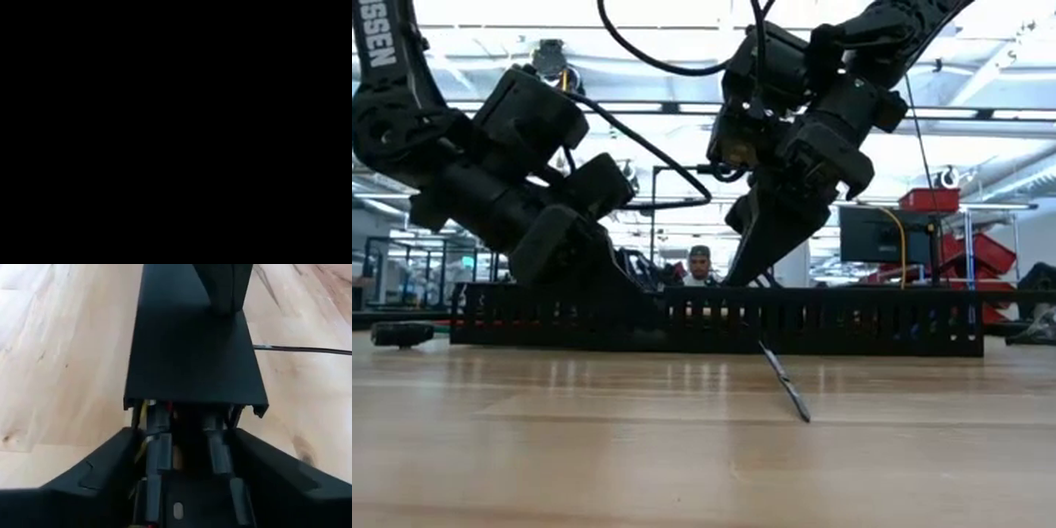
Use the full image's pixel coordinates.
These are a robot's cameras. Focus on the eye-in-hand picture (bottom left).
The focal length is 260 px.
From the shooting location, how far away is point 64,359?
6.37 inches

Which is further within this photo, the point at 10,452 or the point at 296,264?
the point at 296,264

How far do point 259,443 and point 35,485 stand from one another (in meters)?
0.099

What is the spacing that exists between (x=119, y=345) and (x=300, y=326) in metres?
0.137

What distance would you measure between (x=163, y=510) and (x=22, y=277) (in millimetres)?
235

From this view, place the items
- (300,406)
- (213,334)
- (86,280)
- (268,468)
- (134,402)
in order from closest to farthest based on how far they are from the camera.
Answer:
(268,468)
(134,402)
(213,334)
(300,406)
(86,280)

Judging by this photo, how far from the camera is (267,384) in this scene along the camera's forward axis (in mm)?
162

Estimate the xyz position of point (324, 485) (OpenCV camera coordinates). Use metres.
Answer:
(0.036, 0.022, 0.064)

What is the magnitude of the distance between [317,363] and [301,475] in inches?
5.20

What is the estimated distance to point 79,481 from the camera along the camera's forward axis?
0.061m

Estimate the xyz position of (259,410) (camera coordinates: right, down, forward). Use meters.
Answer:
(0.031, 0.005, 0.099)

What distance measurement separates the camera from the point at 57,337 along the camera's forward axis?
17.3cm

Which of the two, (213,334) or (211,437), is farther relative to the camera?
(213,334)

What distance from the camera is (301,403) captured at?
0.155 metres

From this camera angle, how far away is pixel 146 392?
0.311 ft

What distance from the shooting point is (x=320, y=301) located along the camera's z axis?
0.225 m

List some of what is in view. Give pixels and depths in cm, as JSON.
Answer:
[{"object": "flat lid", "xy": [196, 347], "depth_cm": 11.1}]

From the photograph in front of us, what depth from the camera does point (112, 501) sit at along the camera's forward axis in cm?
6.8
